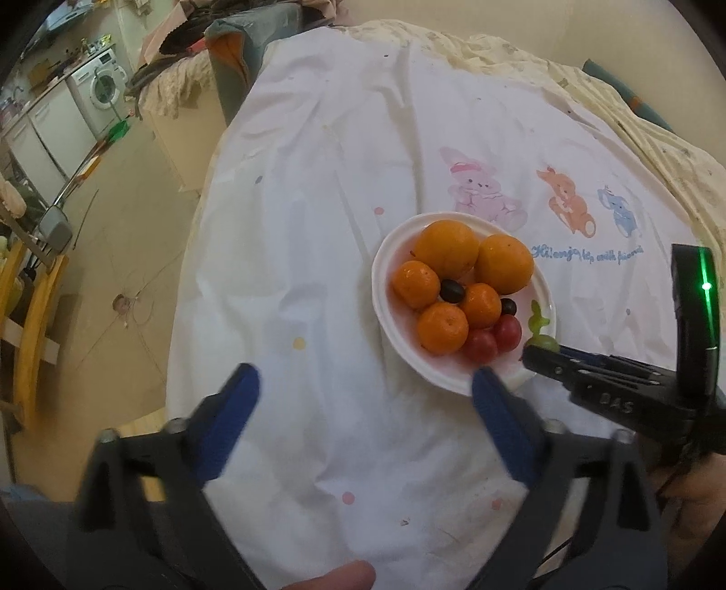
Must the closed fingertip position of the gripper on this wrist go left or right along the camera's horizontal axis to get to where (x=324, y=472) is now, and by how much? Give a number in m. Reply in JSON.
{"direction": "left", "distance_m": 0.029}

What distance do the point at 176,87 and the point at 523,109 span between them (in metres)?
0.830

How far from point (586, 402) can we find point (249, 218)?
30.4 centimetres

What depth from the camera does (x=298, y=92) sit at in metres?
0.362

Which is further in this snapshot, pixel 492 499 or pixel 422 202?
pixel 422 202

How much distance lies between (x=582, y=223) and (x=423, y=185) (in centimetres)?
26.8

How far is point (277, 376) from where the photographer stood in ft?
0.639

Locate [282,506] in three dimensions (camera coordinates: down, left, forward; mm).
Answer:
(157, 60, 153)

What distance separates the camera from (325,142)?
33.6 cm

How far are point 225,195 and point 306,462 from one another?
28.8 centimetres

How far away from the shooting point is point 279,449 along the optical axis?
174 millimetres

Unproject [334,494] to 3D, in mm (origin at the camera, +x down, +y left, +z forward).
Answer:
(146, 22, 163)

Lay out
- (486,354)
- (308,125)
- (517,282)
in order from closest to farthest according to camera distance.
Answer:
(486,354), (517,282), (308,125)

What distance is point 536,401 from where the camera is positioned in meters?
0.220

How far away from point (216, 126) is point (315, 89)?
1.244 feet

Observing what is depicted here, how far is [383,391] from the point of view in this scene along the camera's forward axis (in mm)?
216

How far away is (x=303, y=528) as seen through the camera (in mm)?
145

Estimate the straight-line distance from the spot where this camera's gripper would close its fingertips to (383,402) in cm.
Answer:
9.9

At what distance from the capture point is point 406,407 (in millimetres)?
213

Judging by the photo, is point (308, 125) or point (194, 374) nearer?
point (194, 374)

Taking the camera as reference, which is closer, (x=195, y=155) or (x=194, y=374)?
(x=194, y=374)

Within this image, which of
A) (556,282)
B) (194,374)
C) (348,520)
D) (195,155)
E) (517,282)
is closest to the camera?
(348,520)

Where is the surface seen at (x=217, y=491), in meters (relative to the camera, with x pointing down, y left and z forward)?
(0.153, 0.113, 0.151)

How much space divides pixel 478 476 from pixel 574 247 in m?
0.314

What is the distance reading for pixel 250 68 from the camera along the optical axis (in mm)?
309

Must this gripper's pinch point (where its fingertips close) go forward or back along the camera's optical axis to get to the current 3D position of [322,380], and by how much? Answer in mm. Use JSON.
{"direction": "forward", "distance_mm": 71}

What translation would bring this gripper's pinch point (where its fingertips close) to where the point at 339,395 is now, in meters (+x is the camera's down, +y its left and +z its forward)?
(0.045, 0.019, 0.072)
